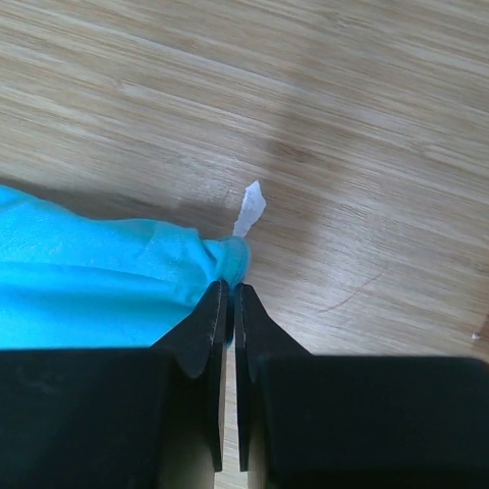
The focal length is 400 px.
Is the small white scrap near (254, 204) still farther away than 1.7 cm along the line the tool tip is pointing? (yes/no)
Yes
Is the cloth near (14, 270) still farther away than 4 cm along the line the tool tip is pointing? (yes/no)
No
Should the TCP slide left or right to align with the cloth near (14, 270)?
left
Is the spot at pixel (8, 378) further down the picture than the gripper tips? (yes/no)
Yes
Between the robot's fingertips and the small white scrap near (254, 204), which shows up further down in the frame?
The robot's fingertips
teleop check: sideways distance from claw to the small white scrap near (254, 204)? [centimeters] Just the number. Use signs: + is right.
0.9
